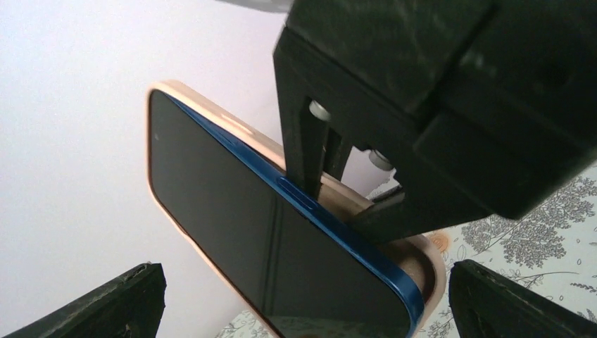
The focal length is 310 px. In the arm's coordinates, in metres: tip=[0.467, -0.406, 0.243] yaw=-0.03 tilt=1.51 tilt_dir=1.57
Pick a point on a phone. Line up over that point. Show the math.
Phone: at (301, 267)
Going straight down, the gripper lands at: (329, 305)
Gap right in the image ≈ -0.004 m
Gap up in the image ≈ 0.011 m
Image right, in the arm's axes = (cos(yaw), sin(yaw)) = (cos(-0.03), sin(-0.03)) = (1.000, -0.030)
Image up, in the arm's axes = (-sin(yaw), cos(yaw)) = (0.030, 1.000)
Move = gap right * image right + gap up * image up = -0.004 * (1.000, -0.030) + 0.011 * (0.030, 1.000) = (-0.004, 0.011) m
Goal = tip + move = (0.467, -0.406) + (-0.004, 0.011) = (0.463, -0.395) m
Length of the move = sqrt((-0.004)^2 + 0.011^2) = 0.012 m
Already lined up (within 0.02 m)? 0.012 < 0.02, so yes
